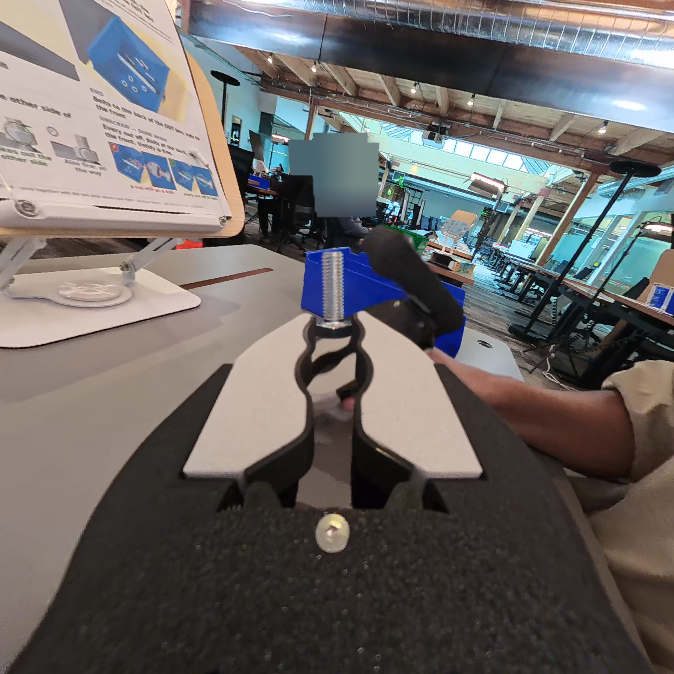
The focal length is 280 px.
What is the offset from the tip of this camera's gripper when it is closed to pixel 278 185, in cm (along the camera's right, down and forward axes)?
(-72.4, -186.4, 334.7)

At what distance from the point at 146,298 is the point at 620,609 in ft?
1.88

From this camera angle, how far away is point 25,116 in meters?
0.22

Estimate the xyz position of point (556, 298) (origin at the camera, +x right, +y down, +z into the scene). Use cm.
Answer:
(334.1, -59.1, 431.0)

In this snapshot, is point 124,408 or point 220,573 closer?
point 220,573

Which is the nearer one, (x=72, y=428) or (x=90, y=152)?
(x=72, y=428)

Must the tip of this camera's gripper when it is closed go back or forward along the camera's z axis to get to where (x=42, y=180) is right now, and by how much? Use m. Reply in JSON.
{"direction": "forward", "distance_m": 0.084}

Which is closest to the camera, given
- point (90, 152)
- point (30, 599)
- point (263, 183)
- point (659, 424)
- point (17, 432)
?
point (30, 599)

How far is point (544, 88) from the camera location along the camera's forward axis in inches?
123.43

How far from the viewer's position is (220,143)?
0.40m

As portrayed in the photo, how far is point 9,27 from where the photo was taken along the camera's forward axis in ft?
0.71

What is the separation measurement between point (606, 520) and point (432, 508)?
36.8 cm

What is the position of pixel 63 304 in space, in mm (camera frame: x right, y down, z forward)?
(-318, -38, 328)

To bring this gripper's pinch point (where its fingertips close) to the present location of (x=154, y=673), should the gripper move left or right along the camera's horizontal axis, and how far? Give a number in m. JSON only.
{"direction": "left", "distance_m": 0.022}

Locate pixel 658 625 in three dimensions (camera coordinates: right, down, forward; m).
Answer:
(0.260, 0.234, 0.229)

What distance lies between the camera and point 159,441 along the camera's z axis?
2.72 inches

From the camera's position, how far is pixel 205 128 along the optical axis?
0.38 metres

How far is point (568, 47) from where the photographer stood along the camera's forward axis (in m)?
2.63

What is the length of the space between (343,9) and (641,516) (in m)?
4.77

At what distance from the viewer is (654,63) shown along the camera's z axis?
2477mm

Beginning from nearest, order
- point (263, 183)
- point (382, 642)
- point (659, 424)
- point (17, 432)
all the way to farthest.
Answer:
point (382, 642), point (17, 432), point (659, 424), point (263, 183)

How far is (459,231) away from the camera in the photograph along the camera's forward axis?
95.33 inches

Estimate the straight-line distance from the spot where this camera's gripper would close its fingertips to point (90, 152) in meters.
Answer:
0.30

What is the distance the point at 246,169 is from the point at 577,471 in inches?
121.34

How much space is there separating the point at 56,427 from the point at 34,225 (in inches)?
6.09

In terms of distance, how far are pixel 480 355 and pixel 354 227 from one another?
1690 millimetres

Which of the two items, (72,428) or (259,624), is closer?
(259,624)
